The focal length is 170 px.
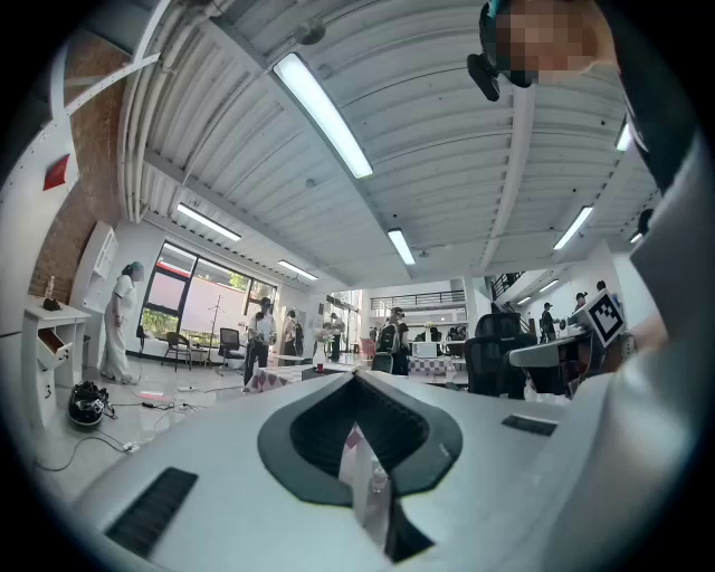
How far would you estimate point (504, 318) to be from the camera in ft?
2.812

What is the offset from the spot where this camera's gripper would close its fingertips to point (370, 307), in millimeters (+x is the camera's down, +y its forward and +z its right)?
(576, 4361, 321)

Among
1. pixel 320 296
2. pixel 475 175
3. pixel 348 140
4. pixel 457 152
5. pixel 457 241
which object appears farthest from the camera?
pixel 320 296

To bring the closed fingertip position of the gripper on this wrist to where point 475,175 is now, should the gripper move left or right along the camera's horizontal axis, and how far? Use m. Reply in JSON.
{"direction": "right", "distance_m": 1.464}

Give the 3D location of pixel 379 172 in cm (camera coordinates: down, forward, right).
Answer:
(-141.7, 189.5, 26.8)

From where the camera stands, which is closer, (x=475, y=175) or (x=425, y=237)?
(x=475, y=175)

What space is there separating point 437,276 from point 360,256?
81.18 inches

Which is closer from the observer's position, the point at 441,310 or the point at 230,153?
the point at 230,153

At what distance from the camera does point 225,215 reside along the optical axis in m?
2.401

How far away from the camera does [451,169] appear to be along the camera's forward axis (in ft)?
5.418

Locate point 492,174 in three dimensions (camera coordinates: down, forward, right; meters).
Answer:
(-1.368, 1.544, 1.670)

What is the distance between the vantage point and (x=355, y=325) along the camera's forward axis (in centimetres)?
415.2

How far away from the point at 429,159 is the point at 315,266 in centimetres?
326.2

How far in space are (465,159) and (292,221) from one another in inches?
116.79

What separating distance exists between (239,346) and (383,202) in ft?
13.749

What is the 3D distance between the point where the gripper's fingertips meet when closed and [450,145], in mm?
2222

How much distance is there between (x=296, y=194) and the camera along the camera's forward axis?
93.23 inches

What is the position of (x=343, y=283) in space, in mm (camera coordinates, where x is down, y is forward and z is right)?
(-32, 4466, -387)

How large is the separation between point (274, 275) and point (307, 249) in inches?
58.97

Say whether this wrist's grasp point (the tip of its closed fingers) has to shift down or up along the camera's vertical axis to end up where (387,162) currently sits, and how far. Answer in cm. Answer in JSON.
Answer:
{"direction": "up", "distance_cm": 150.9}

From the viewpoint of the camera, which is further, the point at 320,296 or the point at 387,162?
the point at 320,296

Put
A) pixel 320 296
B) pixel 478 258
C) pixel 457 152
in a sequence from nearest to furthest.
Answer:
pixel 457 152, pixel 478 258, pixel 320 296

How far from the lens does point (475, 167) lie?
1.525 meters

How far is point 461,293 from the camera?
3.997 meters

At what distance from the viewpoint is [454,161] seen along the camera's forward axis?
1.538 m

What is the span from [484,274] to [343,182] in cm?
385.3

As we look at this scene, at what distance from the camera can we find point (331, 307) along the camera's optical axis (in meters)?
4.330
